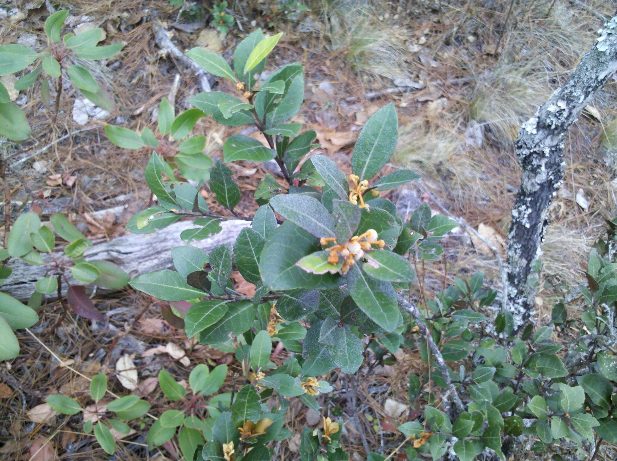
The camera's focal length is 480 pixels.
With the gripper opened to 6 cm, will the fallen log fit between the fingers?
no
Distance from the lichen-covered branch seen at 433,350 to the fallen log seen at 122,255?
I get 71.4 cm.
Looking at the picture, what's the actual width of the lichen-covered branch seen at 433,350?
About 1.1 cm, judging by the image.
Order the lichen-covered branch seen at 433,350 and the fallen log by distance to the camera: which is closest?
The lichen-covered branch sits closer.
